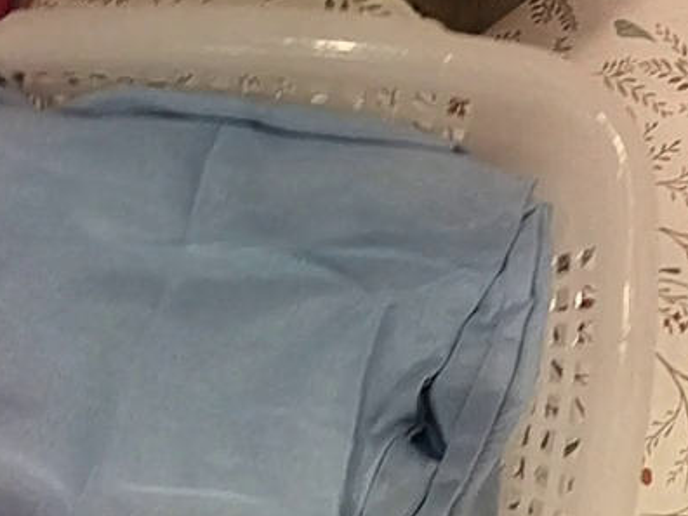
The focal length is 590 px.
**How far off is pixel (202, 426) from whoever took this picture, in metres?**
0.177

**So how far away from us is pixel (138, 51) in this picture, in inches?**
6.2

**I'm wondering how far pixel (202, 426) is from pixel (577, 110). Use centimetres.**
14.4

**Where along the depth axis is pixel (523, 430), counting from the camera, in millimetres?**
171

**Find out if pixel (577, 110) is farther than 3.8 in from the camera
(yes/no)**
yes

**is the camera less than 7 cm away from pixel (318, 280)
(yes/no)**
no

